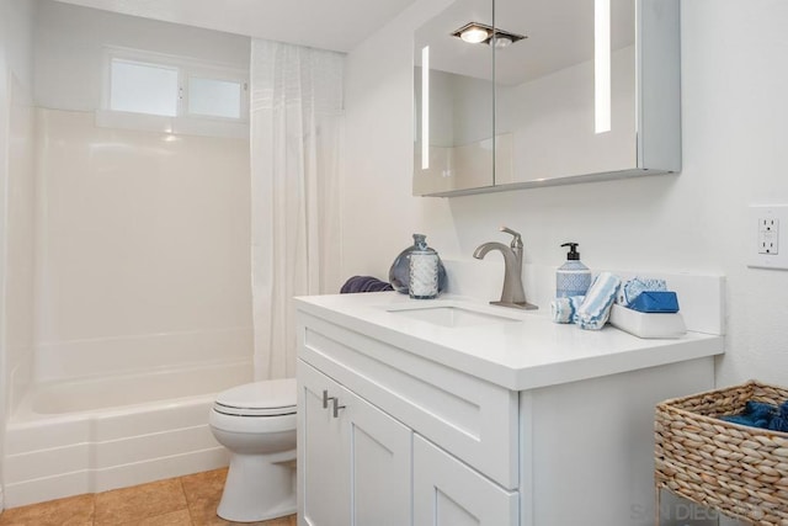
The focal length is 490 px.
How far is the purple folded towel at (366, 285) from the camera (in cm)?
222.3
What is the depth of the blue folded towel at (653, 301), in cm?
101.9
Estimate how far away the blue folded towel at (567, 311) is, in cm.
120.1
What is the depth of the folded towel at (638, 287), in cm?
110.5
